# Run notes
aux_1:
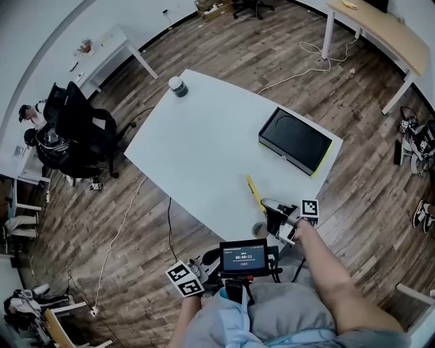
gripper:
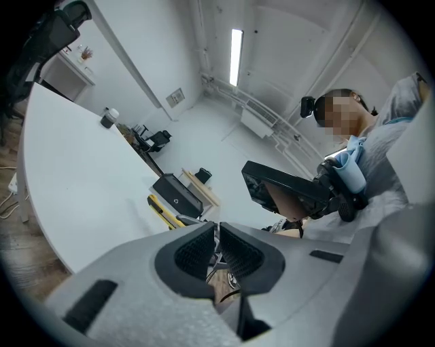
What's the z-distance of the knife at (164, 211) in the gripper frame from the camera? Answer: It's 22 cm away.
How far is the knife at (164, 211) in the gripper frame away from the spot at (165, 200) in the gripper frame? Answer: Roughly 21 cm in a straight line.
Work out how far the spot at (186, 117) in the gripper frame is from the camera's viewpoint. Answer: 317 cm, roughly.
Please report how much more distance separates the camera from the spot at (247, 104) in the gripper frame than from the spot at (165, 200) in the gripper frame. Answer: By about 180 cm.
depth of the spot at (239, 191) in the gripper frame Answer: Its depth is about 271 cm.
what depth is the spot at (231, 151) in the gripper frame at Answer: The depth is 290 cm.
